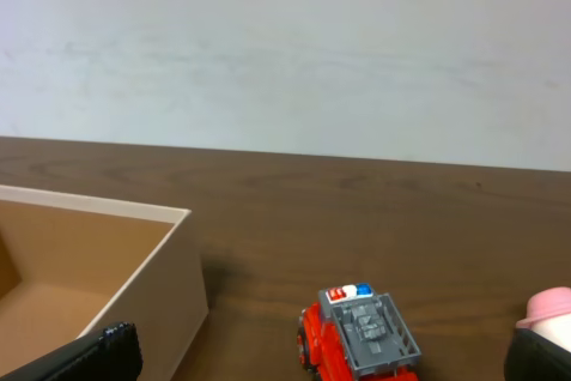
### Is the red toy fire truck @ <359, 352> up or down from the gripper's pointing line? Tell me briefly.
You'd move down.

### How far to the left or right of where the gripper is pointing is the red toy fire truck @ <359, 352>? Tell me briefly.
It's 2.4 centimeters right.

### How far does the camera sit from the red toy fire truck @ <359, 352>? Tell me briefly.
Maybe 22.1 centimeters.

